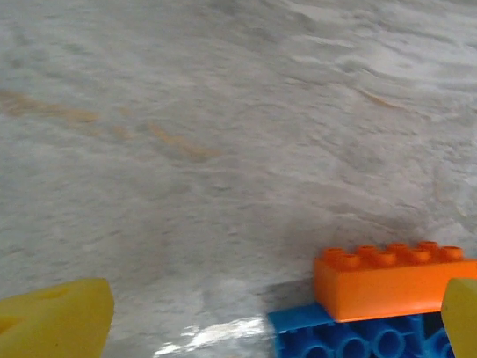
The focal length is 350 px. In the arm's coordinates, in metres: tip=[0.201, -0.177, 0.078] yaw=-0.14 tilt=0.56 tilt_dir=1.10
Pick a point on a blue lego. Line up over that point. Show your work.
Blue lego: at (338, 348)
Spot straight below the gripper: (248, 256)
Error right in the picture ~ 0.035 m
Error up in the picture ~ -0.035 m
Picture right, in the arm's axes = (cos(yaw), sin(yaw)) = (cos(-0.14), sin(-0.14)) = (0.990, -0.140)
Picture up, in the arm's axes = (-sin(yaw), cos(yaw)) = (0.140, 0.990)
Move = error right * picture right + error up * picture up = 0.035 * (0.990, -0.140) + (-0.035) * (0.140, 0.990) = (0.030, -0.040) m
Goal = tip + move = (0.201, -0.177) + (0.030, -0.040) = (0.231, -0.217) m
Length of the move = sqrt(0.030**2 + (-0.040)**2) = 0.050 m
Lined up to begin with (within 0.02 m)? 0.050 >= 0.02, so no
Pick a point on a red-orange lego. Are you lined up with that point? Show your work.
Red-orange lego: at (395, 278)
Spot straight below the gripper: (248, 256)
Error right in the picture ~ 0.056 m
Error up in the picture ~ -0.005 m
Picture right, in the arm's axes = (cos(yaw), sin(yaw)) = (cos(-0.14), sin(-0.14)) = (0.990, -0.140)
Picture up, in the arm's axes = (-sin(yaw), cos(yaw)) = (0.140, 0.990)
Move = error right * picture right + error up * picture up = 0.056 * (0.990, -0.140) + (-0.005) * (0.140, 0.990) = (0.055, -0.013) m
Goal = tip + move = (0.201, -0.177) + (0.055, -0.013) = (0.256, -0.190) m
Length of the move = sqrt(0.055**2 + (-0.013)**2) = 0.057 m
Lined up (within 0.02 m)? 0.057 >= 0.02, so no
